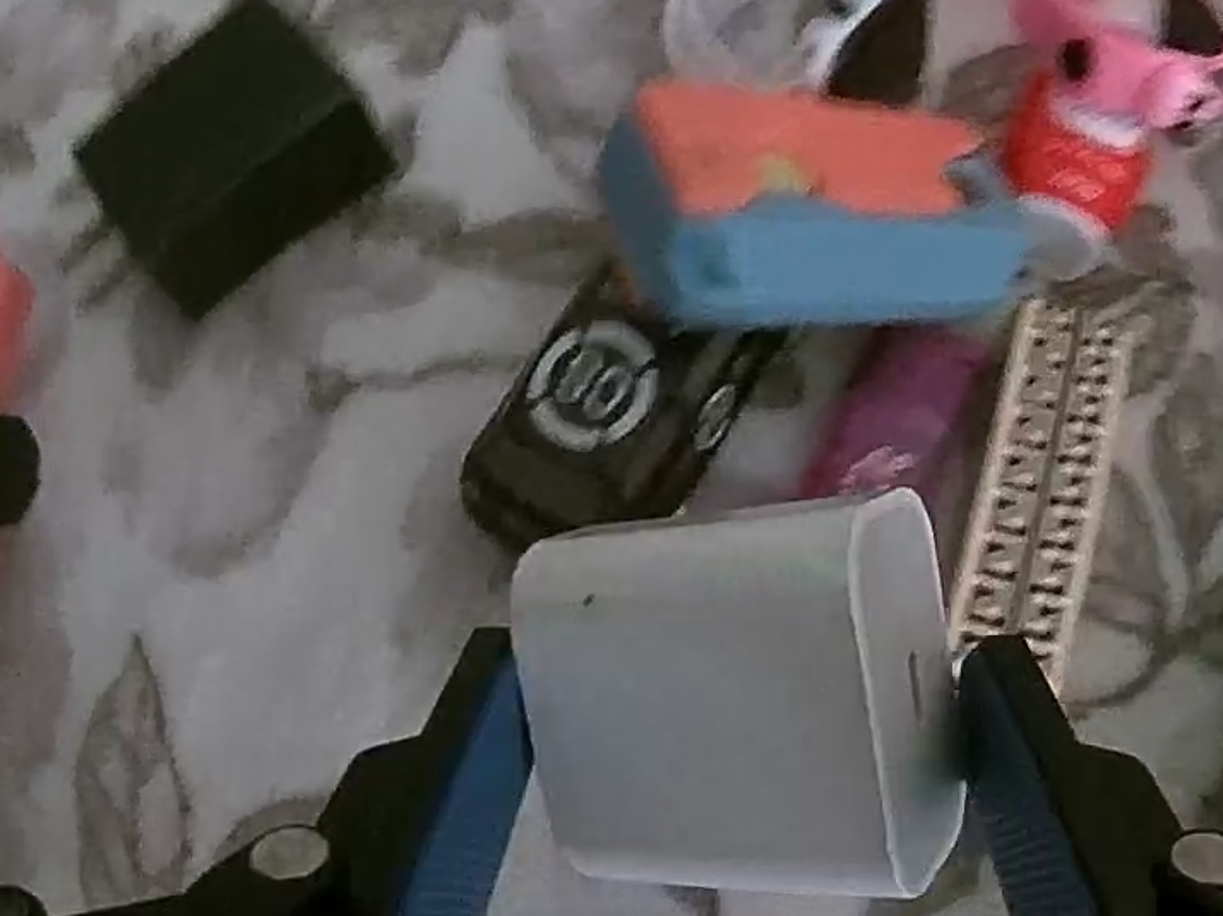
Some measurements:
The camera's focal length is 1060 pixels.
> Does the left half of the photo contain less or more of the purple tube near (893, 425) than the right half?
Less
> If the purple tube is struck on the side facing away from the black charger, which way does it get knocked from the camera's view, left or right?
Left
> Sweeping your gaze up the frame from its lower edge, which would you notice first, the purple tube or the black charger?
The purple tube
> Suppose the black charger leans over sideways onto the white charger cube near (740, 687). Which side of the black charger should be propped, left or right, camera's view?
Right
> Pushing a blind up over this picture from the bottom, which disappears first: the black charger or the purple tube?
The purple tube
